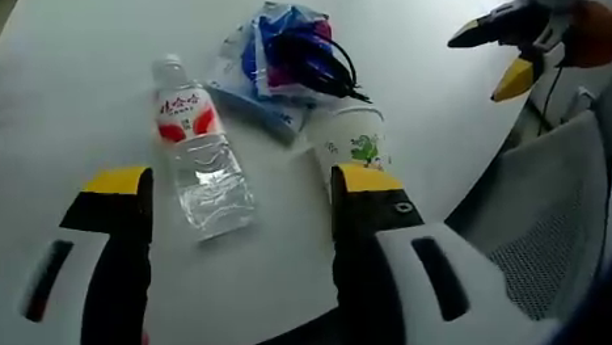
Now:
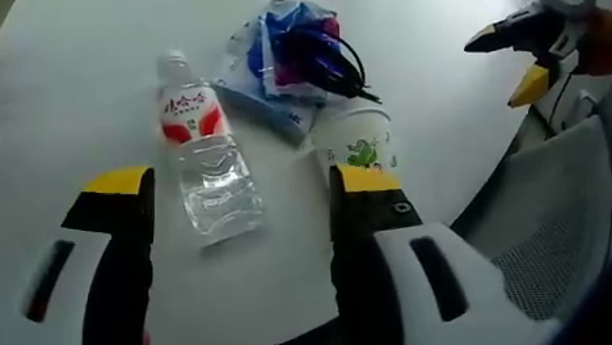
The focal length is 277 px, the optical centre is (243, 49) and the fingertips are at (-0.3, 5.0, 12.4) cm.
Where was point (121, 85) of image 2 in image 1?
[118, 89]
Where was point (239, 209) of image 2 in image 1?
[231, 205]
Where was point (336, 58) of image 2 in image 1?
[327, 60]
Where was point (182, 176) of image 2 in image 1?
[178, 175]
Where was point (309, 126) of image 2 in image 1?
[300, 126]
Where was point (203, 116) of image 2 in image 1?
[197, 116]
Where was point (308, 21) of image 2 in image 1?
[300, 24]
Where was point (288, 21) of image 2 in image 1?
[280, 24]
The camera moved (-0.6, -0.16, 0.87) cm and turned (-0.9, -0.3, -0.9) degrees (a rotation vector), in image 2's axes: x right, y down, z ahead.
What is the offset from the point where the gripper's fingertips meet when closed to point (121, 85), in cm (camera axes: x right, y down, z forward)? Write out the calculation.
Same point in image 1: (118, 89)
Lens distortion: small
Without the rotation = (118, 89) rotated by (0.9, 0.3, 0.9) degrees = (119, 83)
Parallax in x = 119 − 121 = -2 px, too small to triangulate
Depth by eye ≈ 27.5 cm
Right of the camera ≈ -13.1 cm
Down from the camera ≈ 3.9 cm
Offset = (right, down, depth) − fingertips = (-13.1, 3.9, 27.5) − (-0.3, 5.0, 12.4) = (-12.8, -1.1, 15.1) cm
Between the fingers? no
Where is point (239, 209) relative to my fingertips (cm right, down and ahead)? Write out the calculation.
Same point in image 1: (231, 205)
Lens distortion: significant, but it mostly cancels in the depth
Without the rotation = (231, 205) rotated by (0.9, 0.3, 0.9) degrees = (230, 199)
Parallax in y = 199 − 209 = -10 px
Pixels from centre = 199 − 49 = 150 px
Depth = (focal length × move down − pixels from centre × move ahead) / parallax = (277 × (-0.16) − 150 × 0.87) / (-10) = (-44.32 − 130.5) / (-10) = -174.82 / (-10) = 17.5 cm
Right of the camera ≈ -0.3 cm
Down from the camera ≈ 11.5 cm
Offset = (right, down, depth) − fingertips = (-0.3, 11.5, 17.5) − (-0.3, 5.0, 12.4) = (0.0, 6.5, 5.1) cm
Between the fingers? no
